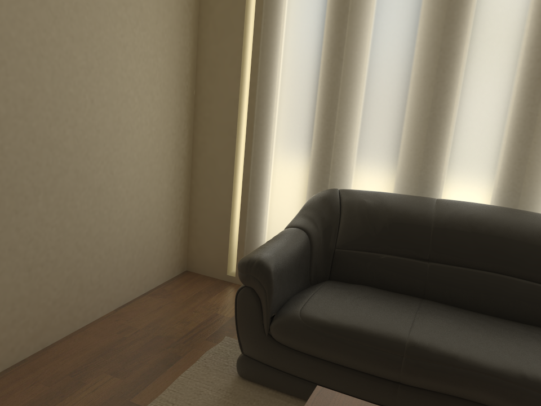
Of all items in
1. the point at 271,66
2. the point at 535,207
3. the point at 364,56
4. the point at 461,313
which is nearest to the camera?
the point at 461,313

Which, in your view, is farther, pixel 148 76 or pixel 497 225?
pixel 148 76

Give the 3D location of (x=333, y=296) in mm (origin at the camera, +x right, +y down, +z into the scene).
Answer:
(314, 462, 2471)

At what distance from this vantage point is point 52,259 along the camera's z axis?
8.44 feet

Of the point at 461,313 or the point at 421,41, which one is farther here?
the point at 421,41

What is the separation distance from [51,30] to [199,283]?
1.94m

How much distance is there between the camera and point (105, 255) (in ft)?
9.65

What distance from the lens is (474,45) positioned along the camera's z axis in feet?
8.87

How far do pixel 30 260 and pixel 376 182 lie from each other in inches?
77.4

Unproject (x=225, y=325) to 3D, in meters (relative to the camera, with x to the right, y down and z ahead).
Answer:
(-0.27, 0.74, 3.03)

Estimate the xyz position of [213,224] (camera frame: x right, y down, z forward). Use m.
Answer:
(-0.41, 0.15, 3.63)

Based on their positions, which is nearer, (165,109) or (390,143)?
(390,143)

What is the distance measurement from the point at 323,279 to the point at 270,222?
716 millimetres

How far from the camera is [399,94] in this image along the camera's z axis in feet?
9.55

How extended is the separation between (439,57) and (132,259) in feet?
7.22

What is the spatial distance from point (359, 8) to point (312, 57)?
39 centimetres

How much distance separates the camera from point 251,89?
331cm

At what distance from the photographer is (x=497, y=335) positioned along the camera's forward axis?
218 cm

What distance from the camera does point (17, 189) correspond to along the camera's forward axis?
230cm

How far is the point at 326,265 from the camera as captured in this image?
9.25 ft

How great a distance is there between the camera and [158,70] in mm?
3080

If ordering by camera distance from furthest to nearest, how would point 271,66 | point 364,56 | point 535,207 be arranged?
point 271,66
point 364,56
point 535,207

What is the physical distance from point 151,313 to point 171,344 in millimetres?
398
